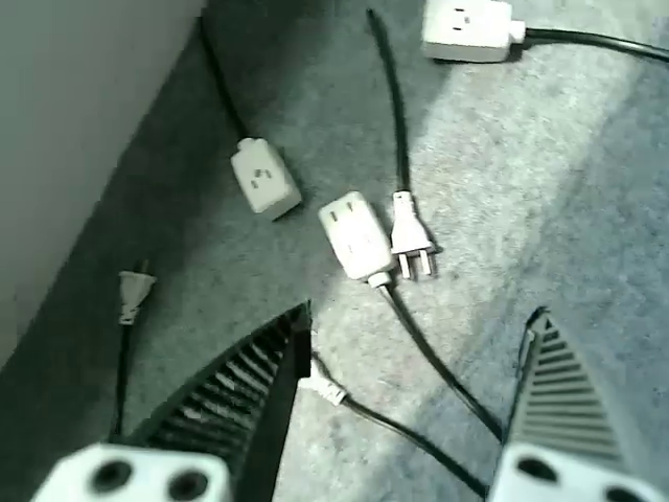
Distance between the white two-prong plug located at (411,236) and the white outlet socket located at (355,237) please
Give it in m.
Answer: Straight line: 0.032 meters.
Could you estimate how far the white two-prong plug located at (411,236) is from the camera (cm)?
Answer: Roughly 27.2 centimeters.
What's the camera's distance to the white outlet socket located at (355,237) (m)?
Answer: Roughly 0.274 meters from the viewpoint.
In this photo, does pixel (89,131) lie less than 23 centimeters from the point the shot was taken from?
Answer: no
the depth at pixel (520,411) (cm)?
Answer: The camera is 8.8 centimeters from pixel (520,411).
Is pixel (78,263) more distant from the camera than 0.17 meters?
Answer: yes
